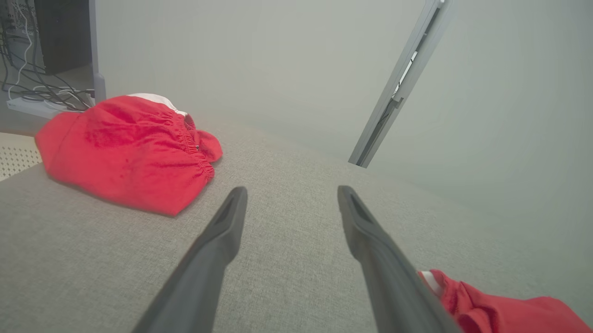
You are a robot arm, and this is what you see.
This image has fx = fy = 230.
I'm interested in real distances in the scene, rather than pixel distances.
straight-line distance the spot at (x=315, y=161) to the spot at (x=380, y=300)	0.377 m
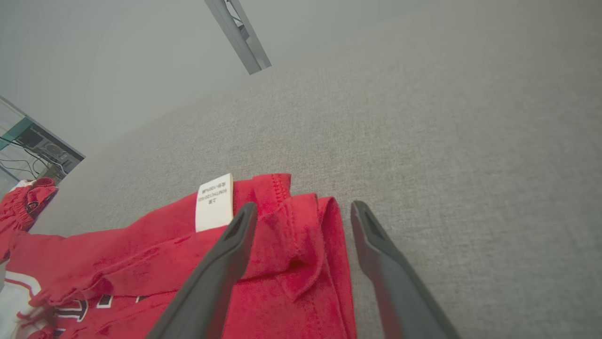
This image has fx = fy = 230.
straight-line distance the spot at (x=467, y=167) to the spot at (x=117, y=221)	0.318 m
